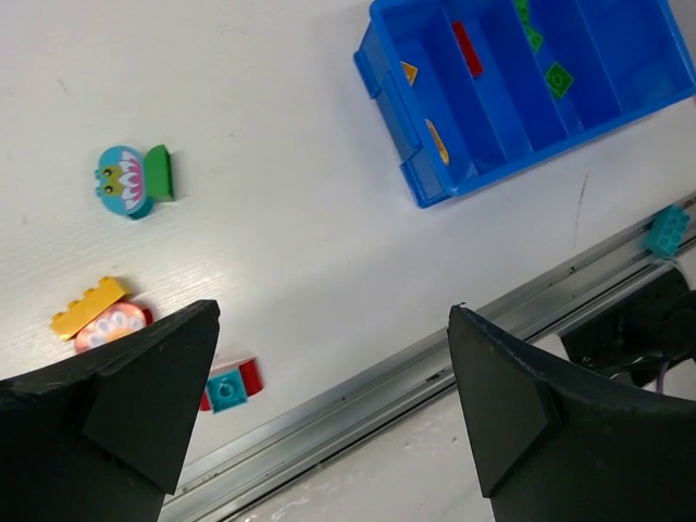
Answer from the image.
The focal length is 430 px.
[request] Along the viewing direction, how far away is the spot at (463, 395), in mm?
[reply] The spot at (463, 395) sits about 128 millimetres away.
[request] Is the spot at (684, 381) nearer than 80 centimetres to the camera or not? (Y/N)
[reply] Y
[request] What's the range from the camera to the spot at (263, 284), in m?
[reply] 0.434 metres from the camera.
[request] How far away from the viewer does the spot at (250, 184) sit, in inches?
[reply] The depth is 17.3 inches.
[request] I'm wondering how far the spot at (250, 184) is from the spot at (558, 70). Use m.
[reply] That's roughly 0.389 metres.
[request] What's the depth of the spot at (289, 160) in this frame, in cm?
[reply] Maybe 44.9 centimetres.
